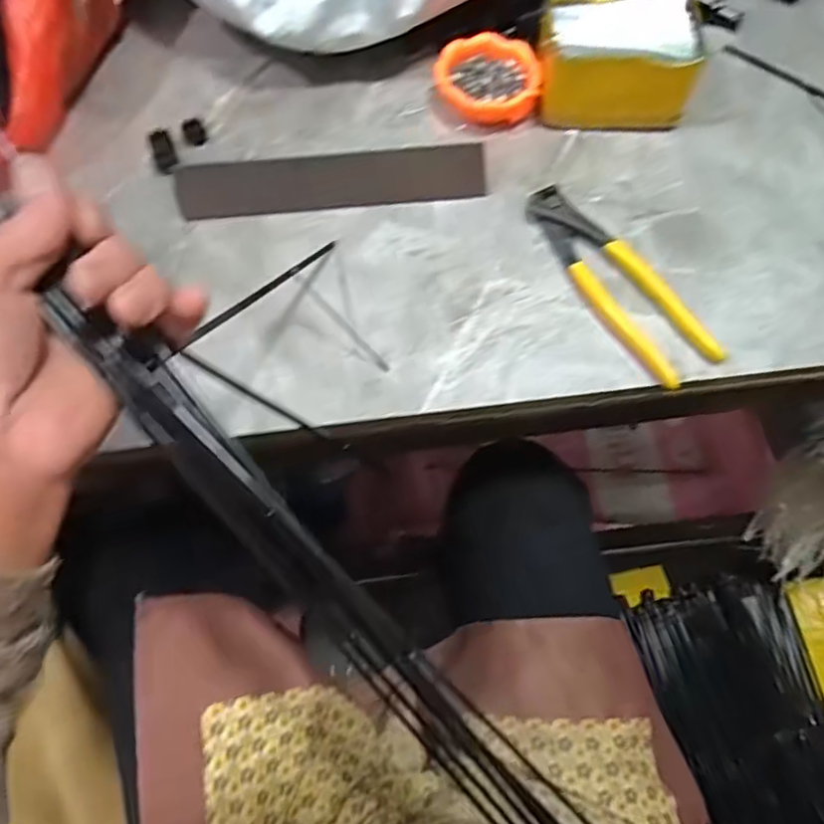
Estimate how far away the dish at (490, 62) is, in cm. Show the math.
Opposite edges: (433, 79), (542, 79)
Actual size across the view ≈ 8.3 cm
Size in pixels = 542 − 433 = 109 px
Focal length ≈ 640 px
Distance from the camera = focal length × actual size / size in pixels = 640 × 8.3 / 109 = 48.7 cm
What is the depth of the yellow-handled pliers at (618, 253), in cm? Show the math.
Opposite edges: (551, 184), (712, 362)
Actual size across the view ≈ 16.0 cm
Size in pixels = √((712 − 551)² + (362 − 184)²) = 240 px
Distance from the camera = focal length × actual size / size in pixels = 640 × 16.0 / 240 = 42.7 cm
